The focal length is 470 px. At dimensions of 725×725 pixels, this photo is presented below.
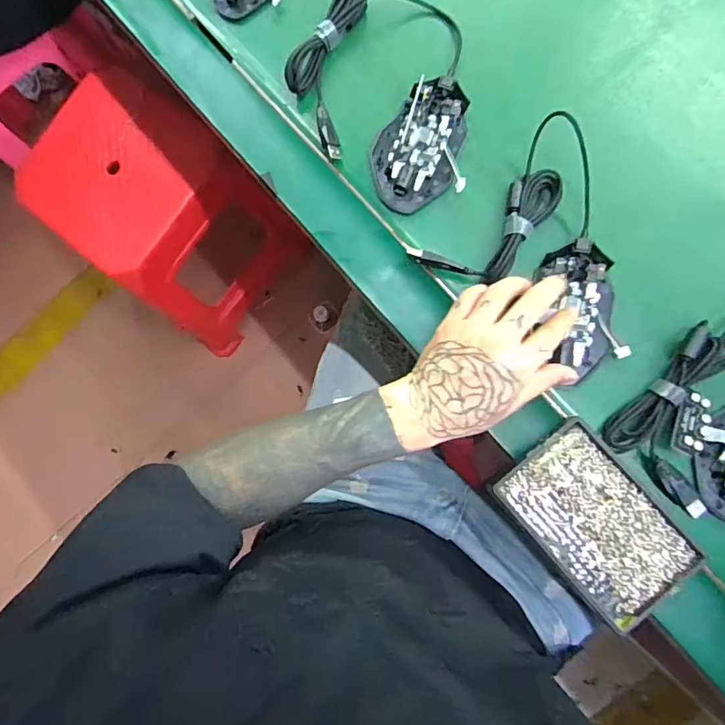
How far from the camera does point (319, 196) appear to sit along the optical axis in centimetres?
43.8

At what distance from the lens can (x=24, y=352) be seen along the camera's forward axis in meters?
1.230

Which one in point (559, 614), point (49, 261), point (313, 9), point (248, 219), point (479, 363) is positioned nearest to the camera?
point (479, 363)

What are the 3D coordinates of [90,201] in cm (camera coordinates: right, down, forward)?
(-46.4, -27.4, 77.3)

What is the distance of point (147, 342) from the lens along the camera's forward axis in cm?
124.3

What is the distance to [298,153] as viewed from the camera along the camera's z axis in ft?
1.463

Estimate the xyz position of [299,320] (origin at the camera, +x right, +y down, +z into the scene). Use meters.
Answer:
(-0.162, -0.106, 1.196)

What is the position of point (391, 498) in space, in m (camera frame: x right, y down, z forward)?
(0.030, 0.150, 0.525)

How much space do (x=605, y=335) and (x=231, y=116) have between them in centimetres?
39.2

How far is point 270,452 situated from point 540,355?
213 mm

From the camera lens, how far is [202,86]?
45.4 cm

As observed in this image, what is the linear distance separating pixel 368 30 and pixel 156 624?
51.2 cm

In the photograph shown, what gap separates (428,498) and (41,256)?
1686mm

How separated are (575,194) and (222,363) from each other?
101.4cm

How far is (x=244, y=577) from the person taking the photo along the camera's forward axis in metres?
0.248

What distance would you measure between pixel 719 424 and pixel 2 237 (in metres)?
1.909

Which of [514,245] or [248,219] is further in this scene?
[248,219]

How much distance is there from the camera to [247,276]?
1186mm

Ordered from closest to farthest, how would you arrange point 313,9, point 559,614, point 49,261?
point 313,9, point 559,614, point 49,261

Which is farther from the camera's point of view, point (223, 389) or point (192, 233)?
point (223, 389)

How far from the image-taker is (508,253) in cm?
40.4

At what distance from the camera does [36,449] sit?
1.234 meters

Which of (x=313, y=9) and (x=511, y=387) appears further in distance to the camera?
(x=313, y=9)
